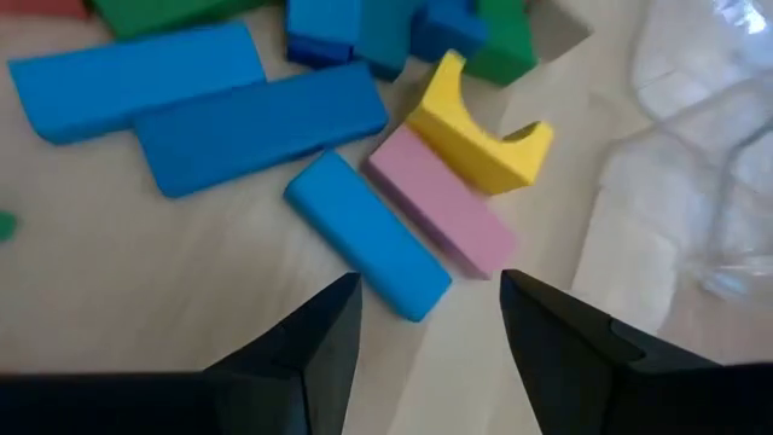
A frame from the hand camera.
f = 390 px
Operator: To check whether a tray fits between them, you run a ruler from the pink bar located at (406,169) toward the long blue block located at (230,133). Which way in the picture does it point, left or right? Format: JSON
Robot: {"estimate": "left"}
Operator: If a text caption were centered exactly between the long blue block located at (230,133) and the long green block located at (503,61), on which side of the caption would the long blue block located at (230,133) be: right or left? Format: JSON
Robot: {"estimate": "left"}
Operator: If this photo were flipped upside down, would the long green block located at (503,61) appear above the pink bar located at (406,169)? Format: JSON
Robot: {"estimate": "no"}
